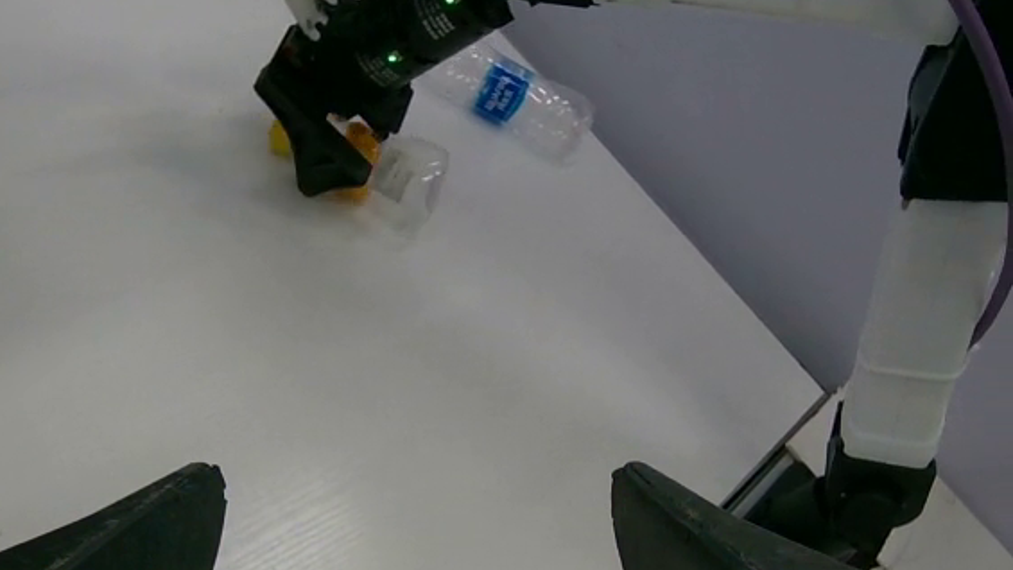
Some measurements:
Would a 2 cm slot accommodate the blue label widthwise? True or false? false
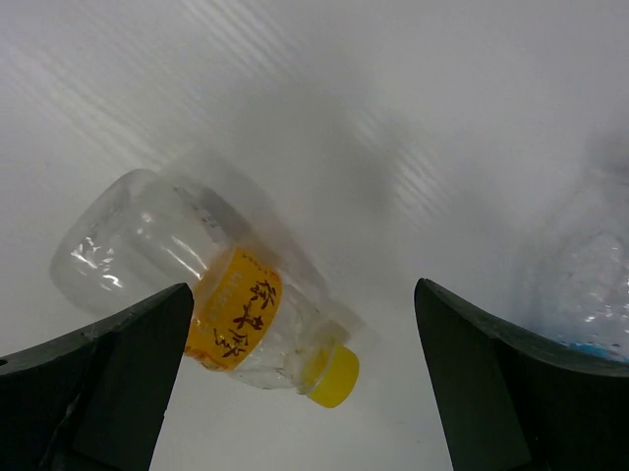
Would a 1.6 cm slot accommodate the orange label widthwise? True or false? false
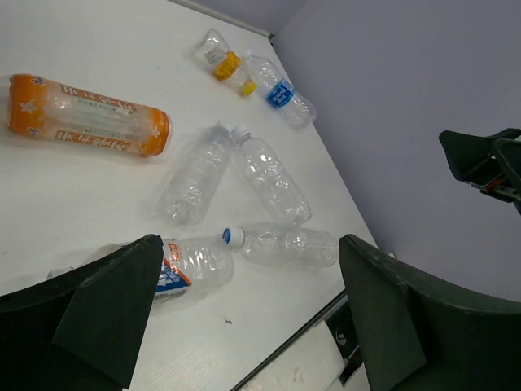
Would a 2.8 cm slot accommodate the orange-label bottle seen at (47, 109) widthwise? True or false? false
